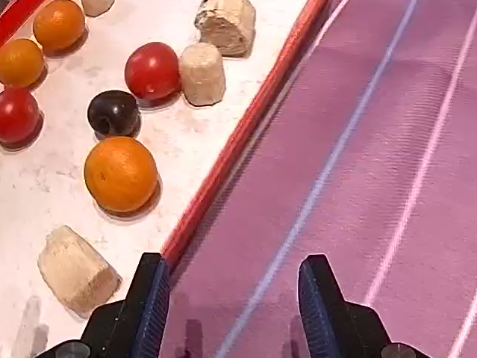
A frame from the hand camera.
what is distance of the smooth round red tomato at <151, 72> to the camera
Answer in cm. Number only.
23.7

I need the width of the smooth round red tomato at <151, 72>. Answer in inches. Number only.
1.1

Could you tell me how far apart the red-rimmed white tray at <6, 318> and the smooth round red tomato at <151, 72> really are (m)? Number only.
0.147

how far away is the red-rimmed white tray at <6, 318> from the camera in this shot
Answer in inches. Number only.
7.6

